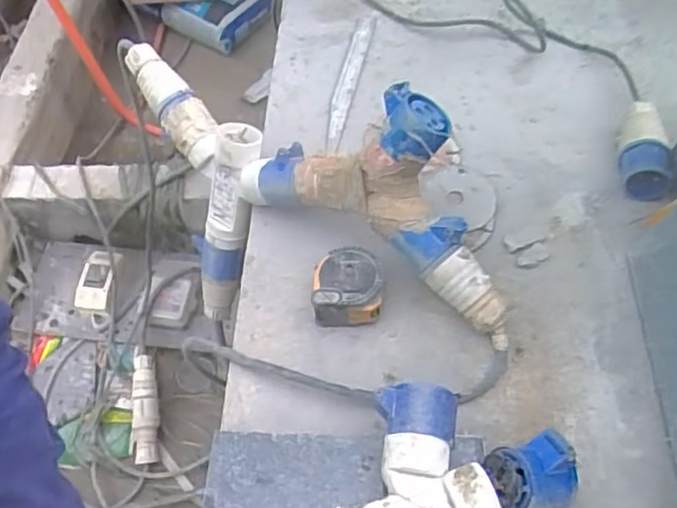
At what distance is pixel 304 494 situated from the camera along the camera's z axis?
0.498 meters

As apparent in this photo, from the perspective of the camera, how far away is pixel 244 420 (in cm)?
58.4

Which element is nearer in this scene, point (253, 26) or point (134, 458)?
point (134, 458)

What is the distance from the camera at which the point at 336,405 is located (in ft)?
1.865

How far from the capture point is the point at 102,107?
1651mm

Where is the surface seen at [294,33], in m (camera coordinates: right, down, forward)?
(-0.057, -0.285, 0.832)

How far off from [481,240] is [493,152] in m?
0.119

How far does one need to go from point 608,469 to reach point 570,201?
267 mm

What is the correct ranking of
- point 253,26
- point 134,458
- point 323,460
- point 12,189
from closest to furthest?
1. point 323,460
2. point 134,458
3. point 12,189
4. point 253,26

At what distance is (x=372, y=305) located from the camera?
1.901ft

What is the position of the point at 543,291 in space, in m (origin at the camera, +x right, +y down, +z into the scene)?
(0.194, 0.036, 0.612)

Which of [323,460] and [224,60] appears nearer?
[323,460]

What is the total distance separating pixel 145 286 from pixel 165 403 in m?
0.247

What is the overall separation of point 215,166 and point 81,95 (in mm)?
1112

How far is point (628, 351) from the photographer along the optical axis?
1.865 ft

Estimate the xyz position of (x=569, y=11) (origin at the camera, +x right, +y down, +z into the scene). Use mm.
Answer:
(297, -311, 828)

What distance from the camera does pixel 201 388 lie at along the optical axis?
1.321 meters

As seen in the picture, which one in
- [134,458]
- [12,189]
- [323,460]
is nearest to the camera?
[323,460]

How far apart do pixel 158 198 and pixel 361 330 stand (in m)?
0.898

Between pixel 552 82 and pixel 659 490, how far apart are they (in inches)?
17.93

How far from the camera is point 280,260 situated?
2.143ft

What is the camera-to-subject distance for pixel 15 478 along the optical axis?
298 millimetres

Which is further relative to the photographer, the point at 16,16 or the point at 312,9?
the point at 16,16
